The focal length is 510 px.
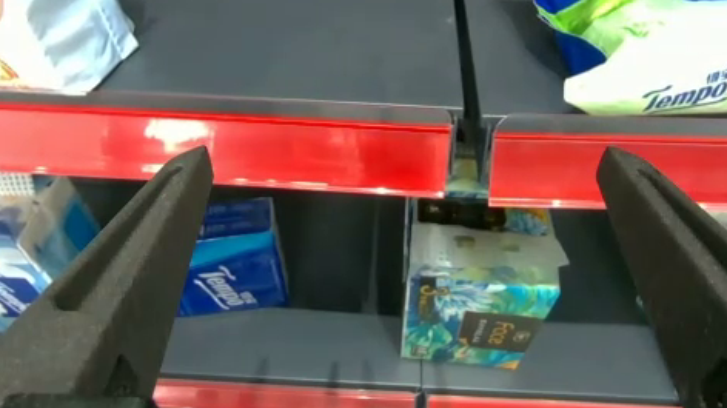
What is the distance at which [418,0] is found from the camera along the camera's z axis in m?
0.32

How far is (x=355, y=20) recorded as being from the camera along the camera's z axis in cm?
30.3

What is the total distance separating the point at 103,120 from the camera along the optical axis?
0.781 feet

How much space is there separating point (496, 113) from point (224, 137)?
13.3 cm

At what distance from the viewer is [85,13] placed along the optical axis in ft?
0.78

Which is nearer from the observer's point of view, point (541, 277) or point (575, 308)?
point (541, 277)

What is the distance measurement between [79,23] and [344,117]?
0.13 m

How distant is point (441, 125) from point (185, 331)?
486 mm

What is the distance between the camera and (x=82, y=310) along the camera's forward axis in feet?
0.26

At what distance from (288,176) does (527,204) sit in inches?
4.65

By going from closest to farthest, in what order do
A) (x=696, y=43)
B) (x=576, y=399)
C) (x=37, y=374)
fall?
1. (x=37, y=374)
2. (x=696, y=43)
3. (x=576, y=399)

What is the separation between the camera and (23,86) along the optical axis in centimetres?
23.2

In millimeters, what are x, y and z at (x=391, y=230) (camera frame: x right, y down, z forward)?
(38, 35, 697)

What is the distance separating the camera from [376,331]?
0.61 meters

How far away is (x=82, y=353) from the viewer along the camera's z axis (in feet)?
0.23

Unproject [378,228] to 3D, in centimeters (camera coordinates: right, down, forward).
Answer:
(1.9, 3.3, 69.8)

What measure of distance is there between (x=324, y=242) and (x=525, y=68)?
0.46 meters

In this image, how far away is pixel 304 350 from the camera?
0.60 meters

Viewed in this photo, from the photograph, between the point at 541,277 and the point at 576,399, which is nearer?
the point at 541,277

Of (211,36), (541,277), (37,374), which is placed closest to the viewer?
(37,374)

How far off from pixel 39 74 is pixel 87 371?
208mm

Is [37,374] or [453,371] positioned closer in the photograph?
[37,374]

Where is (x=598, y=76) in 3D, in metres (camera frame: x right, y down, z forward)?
(0.109, -0.059, 0.234)
